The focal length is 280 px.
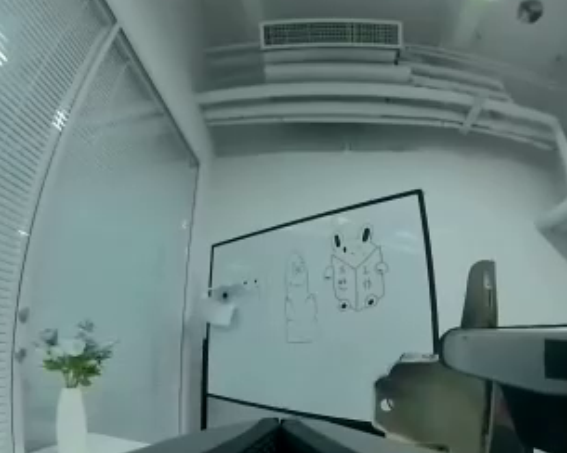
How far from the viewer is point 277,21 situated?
161.0 centimetres

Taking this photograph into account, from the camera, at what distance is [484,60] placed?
181.0 cm

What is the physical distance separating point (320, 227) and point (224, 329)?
0.74m

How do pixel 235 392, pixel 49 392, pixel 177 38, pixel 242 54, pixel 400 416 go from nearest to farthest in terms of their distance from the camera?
pixel 400 416 < pixel 49 392 < pixel 235 392 < pixel 177 38 < pixel 242 54

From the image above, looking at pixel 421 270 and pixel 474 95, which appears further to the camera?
pixel 474 95

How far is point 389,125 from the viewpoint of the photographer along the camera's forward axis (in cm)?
229.9

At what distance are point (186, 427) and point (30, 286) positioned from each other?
4.264ft

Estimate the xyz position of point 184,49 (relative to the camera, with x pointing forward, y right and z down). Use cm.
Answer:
(169.6, -62.4, -117.9)

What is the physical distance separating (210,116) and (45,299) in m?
1.70

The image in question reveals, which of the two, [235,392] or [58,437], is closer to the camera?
[58,437]

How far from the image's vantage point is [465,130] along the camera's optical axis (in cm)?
197.8

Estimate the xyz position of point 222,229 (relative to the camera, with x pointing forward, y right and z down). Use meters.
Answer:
(1.974, -0.433, 0.014)

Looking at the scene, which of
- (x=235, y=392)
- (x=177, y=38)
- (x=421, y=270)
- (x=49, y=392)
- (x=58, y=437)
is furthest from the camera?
(x=177, y=38)

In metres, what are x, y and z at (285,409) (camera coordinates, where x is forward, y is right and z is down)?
(1.078, 0.011, 0.809)

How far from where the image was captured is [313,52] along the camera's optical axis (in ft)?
5.74

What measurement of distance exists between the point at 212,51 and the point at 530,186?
2753 millimetres

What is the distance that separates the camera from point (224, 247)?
161.2 cm

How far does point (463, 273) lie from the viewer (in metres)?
1.71

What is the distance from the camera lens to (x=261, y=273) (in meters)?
1.39

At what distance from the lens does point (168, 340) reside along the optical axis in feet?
4.43

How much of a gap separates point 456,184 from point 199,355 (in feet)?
7.21

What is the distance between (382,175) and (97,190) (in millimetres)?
1830
